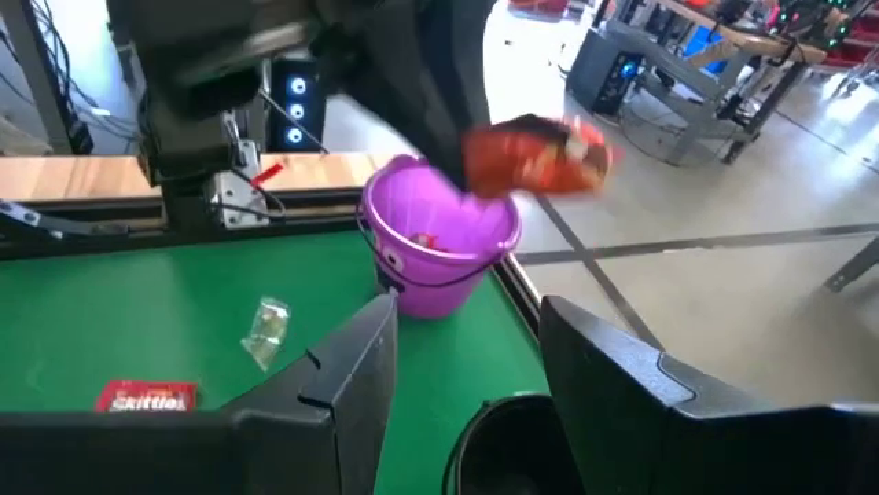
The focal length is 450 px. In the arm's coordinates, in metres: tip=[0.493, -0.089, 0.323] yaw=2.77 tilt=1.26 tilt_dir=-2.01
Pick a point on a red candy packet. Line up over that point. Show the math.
Red candy packet: pixel (129, 396)
Spot straight below the gripper: below the picture
Offset right in the picture ≈ -0.215 m
Offset up in the picture ≈ 0.139 m
Picture right, in the arm's axes = (cos(yaw), sin(yaw)) = (cos(2.77), sin(2.77)) = (-0.932, 0.363)
Picture up, in the arm's axes = (-sin(yaw), cos(yaw)) = (-0.363, -0.932)
Move = offset right * picture right + offset up * picture up = -0.215 * (-0.932, 0.363) + 0.139 * (-0.363, -0.932) = (0.150, -0.208) m
Goal = tip + move = (0.493, -0.089) + (0.150, -0.208) = (0.643, -0.297) m
Length of the move = sqrt(0.150^2 + (-0.208)^2) = 0.256 m
Lined up before moving (within 0.02 m)? 0.256 >= 0.02, so no
